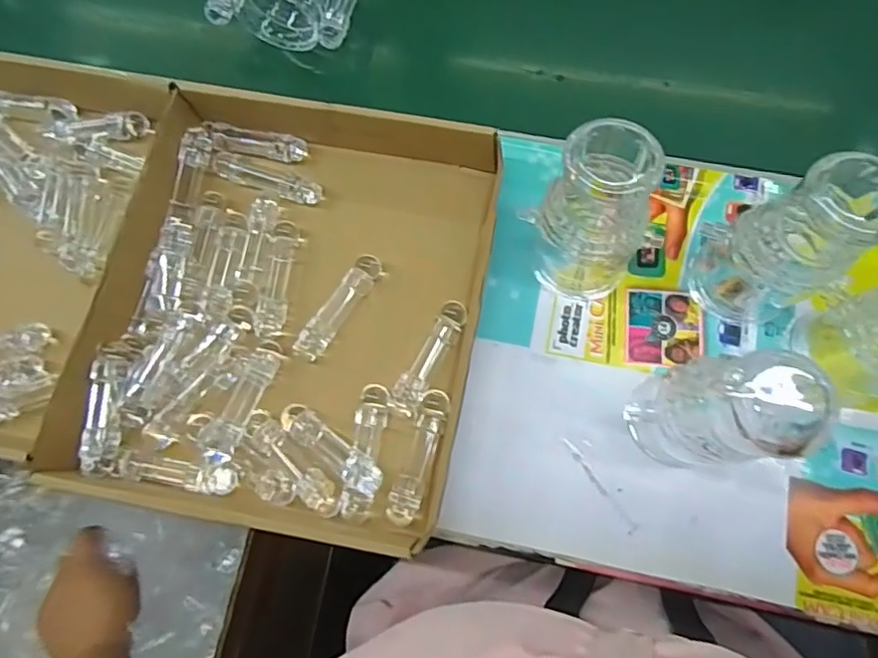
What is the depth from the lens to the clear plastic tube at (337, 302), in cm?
45.4
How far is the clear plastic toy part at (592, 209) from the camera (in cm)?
39.0
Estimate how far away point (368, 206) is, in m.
0.426
